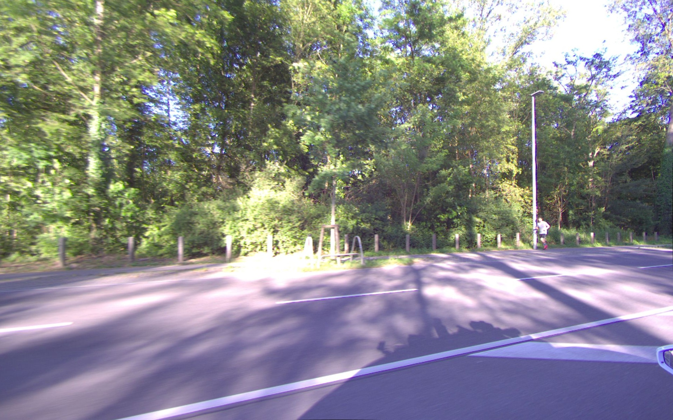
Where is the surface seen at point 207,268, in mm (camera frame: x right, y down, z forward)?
(-3693, 1528, 9709)

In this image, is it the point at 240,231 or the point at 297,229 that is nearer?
the point at 240,231

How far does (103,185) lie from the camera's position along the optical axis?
41.9 feet

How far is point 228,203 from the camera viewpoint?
47.3ft

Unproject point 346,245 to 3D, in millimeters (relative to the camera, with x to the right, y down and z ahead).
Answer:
(323, 1404, 15264)

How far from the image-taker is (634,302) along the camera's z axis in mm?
6284

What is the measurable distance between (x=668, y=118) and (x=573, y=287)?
39.7 meters

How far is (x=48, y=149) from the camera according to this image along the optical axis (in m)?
11.6

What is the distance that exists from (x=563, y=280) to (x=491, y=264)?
109 inches

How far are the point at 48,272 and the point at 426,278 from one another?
958 cm

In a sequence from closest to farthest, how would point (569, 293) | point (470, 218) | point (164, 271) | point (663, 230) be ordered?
point (569, 293) < point (164, 271) < point (470, 218) < point (663, 230)

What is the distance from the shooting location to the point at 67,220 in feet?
38.0

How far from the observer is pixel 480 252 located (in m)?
15.3

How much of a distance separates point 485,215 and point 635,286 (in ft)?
39.6

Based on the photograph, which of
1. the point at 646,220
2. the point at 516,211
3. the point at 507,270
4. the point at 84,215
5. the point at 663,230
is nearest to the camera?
the point at 507,270

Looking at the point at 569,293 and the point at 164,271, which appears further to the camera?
the point at 164,271

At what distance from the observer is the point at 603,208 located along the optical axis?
31300mm

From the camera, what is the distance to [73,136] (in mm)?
12901

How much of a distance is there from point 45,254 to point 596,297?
50.9 feet

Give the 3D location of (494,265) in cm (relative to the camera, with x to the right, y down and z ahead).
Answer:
(481, 159, 1068)

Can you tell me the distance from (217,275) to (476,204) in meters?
17.2

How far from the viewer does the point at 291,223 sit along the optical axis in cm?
1467
